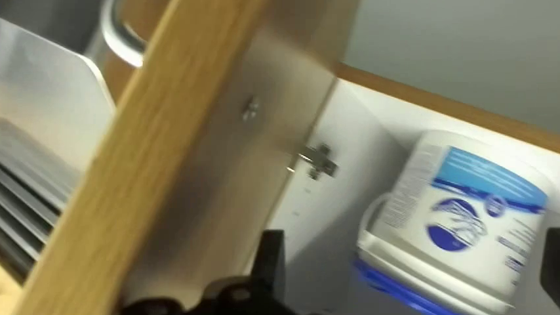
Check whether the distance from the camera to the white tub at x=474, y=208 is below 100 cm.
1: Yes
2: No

1

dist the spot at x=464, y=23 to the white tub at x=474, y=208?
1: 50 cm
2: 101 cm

1

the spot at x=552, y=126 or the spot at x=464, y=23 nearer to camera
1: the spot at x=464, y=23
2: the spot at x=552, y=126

2

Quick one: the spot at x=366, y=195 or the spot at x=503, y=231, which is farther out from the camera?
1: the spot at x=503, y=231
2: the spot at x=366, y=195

2

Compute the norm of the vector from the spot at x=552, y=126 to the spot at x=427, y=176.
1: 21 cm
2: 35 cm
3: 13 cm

2

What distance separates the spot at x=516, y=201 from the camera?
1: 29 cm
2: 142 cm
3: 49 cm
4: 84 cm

3

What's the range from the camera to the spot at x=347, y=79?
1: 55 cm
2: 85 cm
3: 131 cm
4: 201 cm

1

